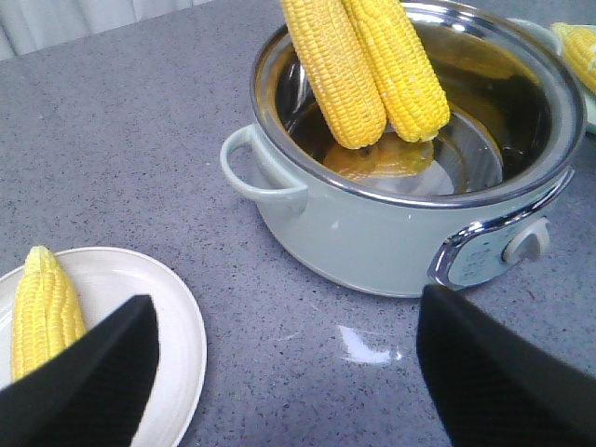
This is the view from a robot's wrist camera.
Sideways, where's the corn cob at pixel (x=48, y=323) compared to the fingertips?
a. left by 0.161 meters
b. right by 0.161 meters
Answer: a
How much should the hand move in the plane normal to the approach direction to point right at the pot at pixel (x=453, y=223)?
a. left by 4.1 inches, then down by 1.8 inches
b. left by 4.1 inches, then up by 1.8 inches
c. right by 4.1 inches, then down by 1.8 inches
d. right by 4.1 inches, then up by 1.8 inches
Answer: c
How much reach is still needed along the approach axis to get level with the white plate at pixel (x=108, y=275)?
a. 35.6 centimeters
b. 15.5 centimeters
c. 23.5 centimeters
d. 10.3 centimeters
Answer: c
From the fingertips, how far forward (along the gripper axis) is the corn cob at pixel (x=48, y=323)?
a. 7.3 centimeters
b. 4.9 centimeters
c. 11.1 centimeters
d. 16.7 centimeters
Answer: d
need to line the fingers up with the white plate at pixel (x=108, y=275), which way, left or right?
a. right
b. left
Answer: b
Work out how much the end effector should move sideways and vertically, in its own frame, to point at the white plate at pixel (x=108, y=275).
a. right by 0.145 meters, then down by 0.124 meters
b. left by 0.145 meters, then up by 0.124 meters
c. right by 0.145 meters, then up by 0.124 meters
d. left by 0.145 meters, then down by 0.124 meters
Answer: d
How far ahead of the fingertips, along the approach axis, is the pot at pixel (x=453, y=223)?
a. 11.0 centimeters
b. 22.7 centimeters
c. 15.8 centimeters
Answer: c
